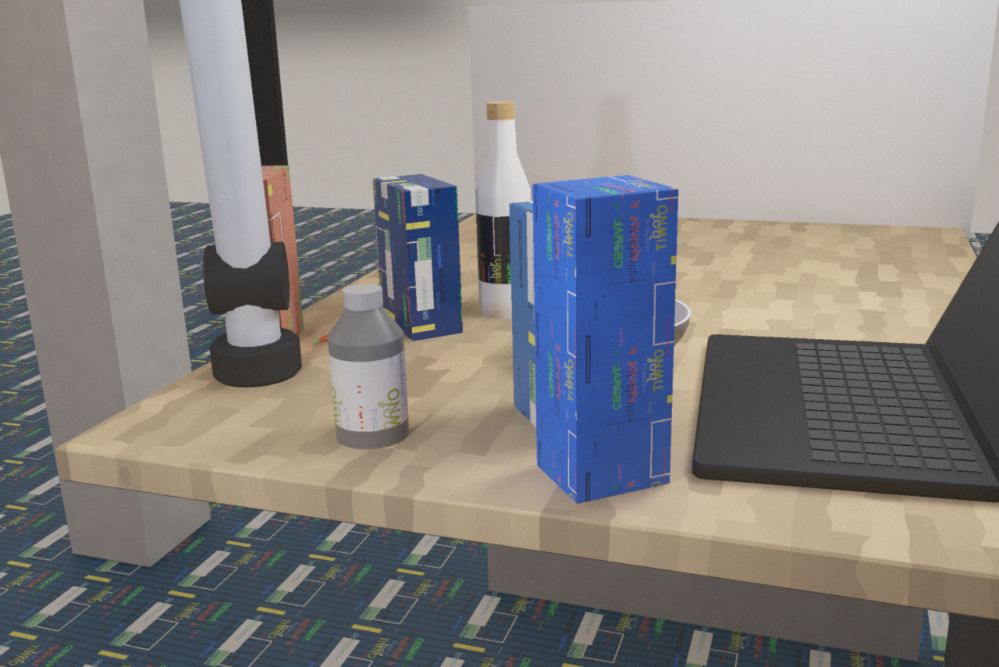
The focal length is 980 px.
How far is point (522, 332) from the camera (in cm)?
79.8
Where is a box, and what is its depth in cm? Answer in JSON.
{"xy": [604, 333], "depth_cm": 64.1}
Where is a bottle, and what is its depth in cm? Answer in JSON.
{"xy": [367, 372], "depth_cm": 74.7}
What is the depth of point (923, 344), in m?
0.93
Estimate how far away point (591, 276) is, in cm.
62.6
